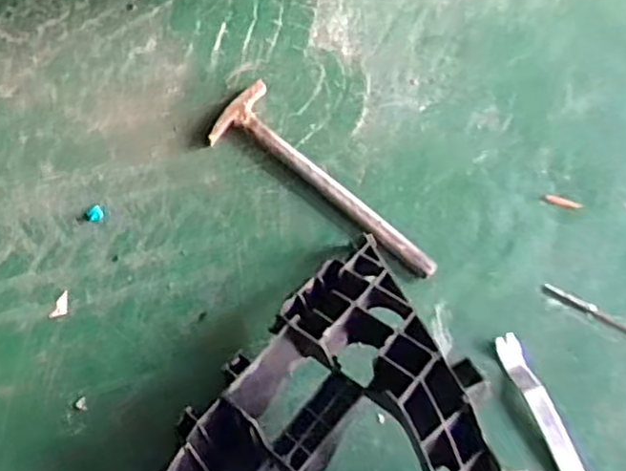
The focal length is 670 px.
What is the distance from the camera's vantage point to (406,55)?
2.872ft

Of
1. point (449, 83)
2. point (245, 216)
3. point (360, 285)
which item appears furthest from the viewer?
point (449, 83)

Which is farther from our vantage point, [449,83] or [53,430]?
[449,83]

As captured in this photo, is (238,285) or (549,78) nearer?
(238,285)

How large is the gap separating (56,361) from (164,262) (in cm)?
15.7

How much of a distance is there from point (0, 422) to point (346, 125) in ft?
1.69

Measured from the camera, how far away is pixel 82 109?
787mm

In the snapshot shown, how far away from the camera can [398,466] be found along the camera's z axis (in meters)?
0.73

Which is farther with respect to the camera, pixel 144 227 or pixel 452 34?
pixel 452 34

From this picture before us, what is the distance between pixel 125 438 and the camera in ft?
2.32

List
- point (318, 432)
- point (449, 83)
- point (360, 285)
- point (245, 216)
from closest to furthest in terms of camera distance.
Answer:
point (318, 432)
point (360, 285)
point (245, 216)
point (449, 83)

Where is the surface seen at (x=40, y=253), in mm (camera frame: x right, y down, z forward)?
(-313, 22, 740)

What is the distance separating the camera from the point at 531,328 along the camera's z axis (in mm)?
802

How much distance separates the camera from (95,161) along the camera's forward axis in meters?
0.77

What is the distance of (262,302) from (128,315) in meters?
0.15

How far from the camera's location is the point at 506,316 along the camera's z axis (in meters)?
0.80

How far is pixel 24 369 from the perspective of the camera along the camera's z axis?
70.9 centimetres

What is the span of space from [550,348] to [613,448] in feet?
0.37

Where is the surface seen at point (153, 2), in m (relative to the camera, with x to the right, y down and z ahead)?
(-0.213, -0.310, 0.842)

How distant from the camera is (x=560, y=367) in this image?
802mm

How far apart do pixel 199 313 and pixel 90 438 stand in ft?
0.55

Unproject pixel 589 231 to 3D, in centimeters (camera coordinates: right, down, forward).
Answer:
(30.9, -1.0, 83.4)

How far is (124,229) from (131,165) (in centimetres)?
7.9
